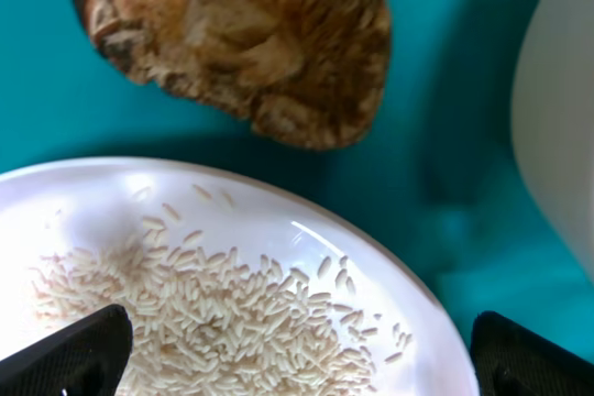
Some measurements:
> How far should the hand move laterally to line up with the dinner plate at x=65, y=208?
Left: 6.5 centimetres.
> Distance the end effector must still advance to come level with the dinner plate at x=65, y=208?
1.6 centimetres.
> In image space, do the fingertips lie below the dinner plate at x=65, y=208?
Yes.
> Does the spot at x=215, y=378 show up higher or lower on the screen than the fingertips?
Lower.
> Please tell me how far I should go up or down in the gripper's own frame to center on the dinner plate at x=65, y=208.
Up: 2.7 centimetres.
